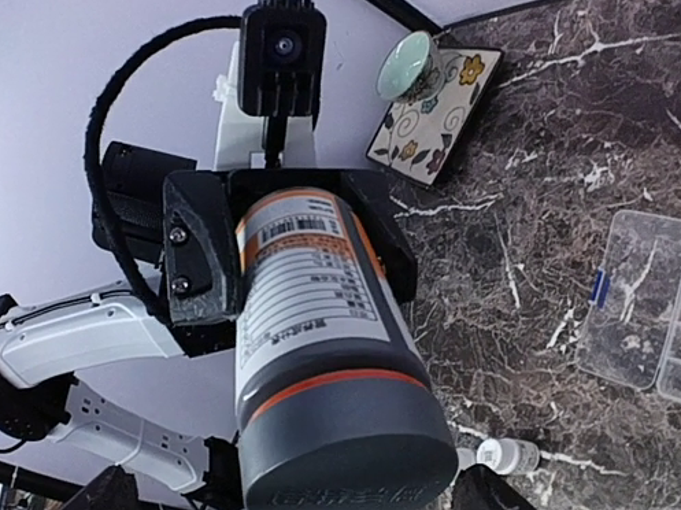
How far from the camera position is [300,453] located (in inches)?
3.49

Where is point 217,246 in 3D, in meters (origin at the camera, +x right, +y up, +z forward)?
(-0.038, 0.003, 0.143)

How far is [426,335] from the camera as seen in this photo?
51.2 cm

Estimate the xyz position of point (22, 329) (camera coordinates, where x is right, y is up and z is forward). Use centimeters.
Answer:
(-26.3, -6.3, 32.4)

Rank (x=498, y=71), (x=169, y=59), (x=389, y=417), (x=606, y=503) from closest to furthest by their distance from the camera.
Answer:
(x=389, y=417), (x=606, y=503), (x=498, y=71), (x=169, y=59)

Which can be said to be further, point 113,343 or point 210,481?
point 210,481

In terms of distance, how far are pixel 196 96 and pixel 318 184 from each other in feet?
1.746

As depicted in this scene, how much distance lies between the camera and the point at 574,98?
44.0 centimetres

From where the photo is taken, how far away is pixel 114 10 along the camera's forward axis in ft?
1.866

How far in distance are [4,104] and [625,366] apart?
78.8 cm

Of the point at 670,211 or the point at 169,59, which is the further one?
the point at 169,59

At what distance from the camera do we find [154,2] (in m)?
0.592

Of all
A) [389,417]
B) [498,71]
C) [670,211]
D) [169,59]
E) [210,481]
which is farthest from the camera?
[169,59]

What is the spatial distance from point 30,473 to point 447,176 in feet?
2.699

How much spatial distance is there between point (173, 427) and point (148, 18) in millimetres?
669

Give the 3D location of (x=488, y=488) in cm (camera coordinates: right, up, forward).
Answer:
(3.0, -4.6, 8.3)

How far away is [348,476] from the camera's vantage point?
9.5 centimetres

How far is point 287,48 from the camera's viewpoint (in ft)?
0.606

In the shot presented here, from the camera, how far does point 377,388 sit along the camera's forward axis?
9.9cm

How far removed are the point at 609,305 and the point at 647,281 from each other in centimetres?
3.8

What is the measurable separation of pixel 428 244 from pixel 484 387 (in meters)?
0.206

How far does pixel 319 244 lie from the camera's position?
138mm

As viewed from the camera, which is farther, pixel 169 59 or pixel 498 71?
pixel 169 59
